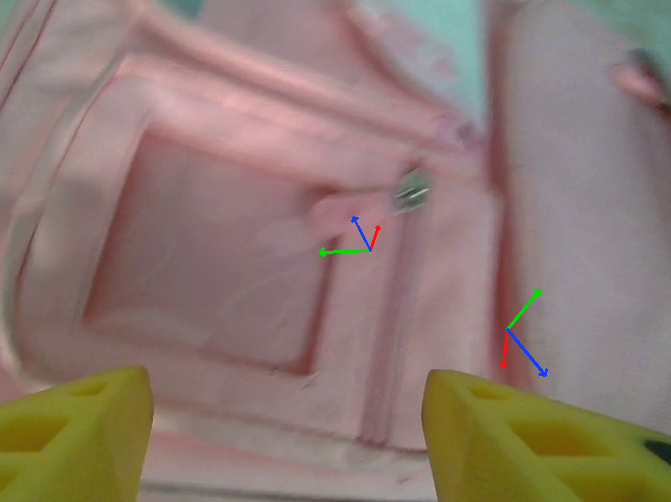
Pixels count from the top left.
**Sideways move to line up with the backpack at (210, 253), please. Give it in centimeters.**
Left 2.6 centimetres

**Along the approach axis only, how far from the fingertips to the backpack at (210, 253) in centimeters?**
6.5 centimetres

